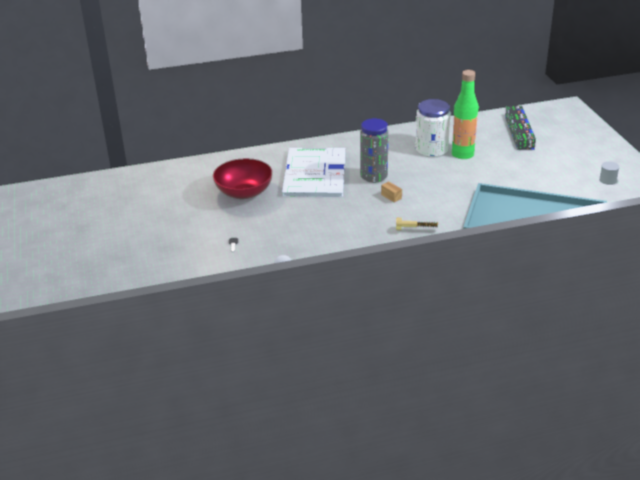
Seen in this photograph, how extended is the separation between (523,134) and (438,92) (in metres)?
2.235

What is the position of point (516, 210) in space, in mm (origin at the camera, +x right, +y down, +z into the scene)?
(467, -70, 2198)

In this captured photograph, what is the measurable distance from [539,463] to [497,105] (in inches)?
109.62

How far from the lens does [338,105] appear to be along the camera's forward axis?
4531 millimetres

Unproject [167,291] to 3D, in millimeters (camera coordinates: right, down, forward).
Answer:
(-241, 81, 1462)

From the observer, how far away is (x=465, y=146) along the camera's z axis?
238.0 centimetres

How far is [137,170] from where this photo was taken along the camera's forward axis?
94.53 inches

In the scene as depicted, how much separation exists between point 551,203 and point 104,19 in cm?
396.9

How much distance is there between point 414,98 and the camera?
457.0cm

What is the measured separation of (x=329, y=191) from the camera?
226.9cm

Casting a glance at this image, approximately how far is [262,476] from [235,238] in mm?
592

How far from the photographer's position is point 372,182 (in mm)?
2319

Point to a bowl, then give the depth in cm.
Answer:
[243,177], 233.7 cm

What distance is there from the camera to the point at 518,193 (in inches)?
88.28

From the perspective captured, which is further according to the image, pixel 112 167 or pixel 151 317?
pixel 112 167

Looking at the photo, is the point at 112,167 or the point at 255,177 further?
the point at 112,167

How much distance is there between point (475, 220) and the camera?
2169 millimetres

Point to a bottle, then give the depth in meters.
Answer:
(465,119), 2.335 meters

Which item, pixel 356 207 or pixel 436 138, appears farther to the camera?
pixel 436 138
